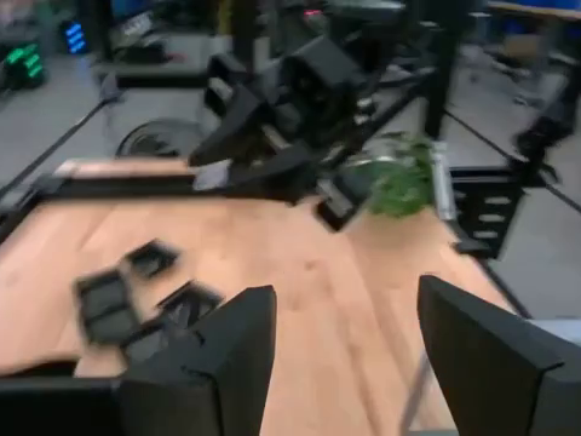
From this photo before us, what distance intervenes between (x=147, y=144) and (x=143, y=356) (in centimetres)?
165.6

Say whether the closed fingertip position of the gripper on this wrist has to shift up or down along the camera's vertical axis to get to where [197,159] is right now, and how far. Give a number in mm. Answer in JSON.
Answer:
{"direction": "up", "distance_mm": 64}

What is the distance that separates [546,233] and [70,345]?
2.460 metres

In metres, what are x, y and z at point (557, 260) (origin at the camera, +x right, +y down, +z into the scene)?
(1.402, 0.225, 1.984)

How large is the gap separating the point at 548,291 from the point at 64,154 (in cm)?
326.0

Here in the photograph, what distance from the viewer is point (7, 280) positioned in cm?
54.3

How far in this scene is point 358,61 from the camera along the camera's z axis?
0.341 metres

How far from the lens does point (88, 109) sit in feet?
12.771

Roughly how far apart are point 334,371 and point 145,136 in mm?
1760

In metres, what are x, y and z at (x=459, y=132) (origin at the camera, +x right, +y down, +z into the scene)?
(1.549, -0.782, 3.527)

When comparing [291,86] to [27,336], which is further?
[27,336]

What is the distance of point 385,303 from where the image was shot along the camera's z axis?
1.678ft

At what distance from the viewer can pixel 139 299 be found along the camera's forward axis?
513mm

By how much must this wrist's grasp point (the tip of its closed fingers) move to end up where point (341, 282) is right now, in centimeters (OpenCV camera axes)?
(5.7, 7.0, 43.6)

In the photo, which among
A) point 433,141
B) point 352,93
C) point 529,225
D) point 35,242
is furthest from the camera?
point 529,225

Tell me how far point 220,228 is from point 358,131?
14.03 inches

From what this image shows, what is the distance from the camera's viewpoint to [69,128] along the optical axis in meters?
3.443

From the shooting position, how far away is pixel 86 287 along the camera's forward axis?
0.518m

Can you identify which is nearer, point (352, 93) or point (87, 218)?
point (352, 93)

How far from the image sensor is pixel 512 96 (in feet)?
15.112

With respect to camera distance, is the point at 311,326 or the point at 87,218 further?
the point at 87,218

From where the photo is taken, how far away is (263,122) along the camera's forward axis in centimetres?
33.6

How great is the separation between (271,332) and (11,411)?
6.3 cm

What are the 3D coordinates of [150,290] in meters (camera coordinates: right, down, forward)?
(-0.186, 0.096, 0.529)

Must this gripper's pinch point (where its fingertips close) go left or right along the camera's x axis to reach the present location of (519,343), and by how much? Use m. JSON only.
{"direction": "right", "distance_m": 0.024}

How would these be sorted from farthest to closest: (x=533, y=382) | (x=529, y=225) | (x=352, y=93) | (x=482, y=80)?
(x=482, y=80) → (x=529, y=225) → (x=352, y=93) → (x=533, y=382)

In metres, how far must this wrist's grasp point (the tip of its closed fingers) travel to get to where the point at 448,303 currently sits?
0.031
